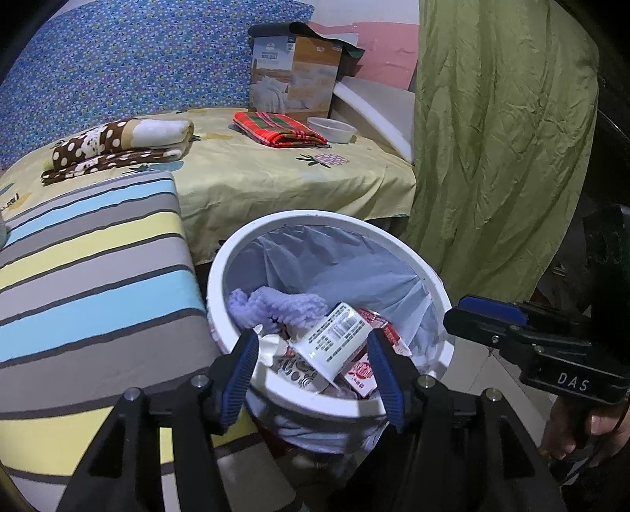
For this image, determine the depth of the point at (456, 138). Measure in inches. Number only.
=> 27.4
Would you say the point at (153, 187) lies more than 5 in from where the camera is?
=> Yes
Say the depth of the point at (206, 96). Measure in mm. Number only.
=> 993
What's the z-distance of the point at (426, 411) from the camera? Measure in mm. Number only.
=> 60
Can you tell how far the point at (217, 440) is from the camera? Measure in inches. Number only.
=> 4.3
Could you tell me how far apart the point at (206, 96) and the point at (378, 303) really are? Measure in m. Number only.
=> 1.399
